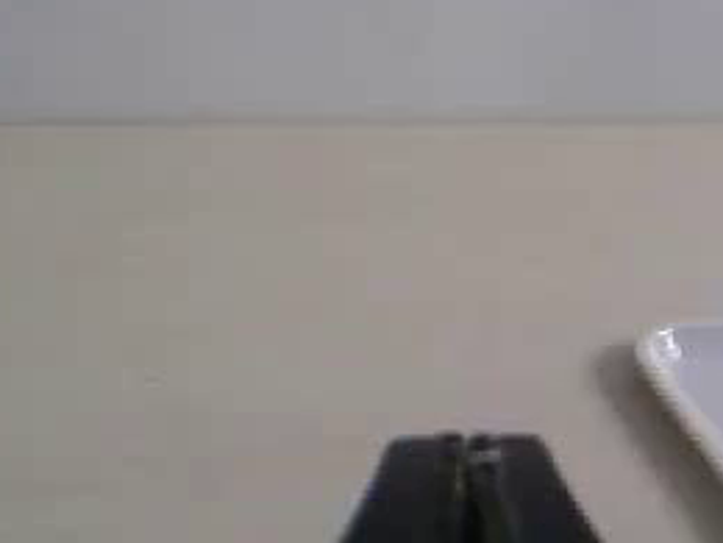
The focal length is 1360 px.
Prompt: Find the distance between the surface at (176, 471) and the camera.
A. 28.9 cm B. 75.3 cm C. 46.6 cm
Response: C. 46.6 cm

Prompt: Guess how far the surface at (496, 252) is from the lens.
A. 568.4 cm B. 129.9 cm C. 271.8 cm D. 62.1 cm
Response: D. 62.1 cm

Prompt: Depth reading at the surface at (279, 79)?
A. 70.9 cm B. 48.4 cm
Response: A. 70.9 cm

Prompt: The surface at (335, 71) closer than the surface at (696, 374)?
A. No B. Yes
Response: A. No

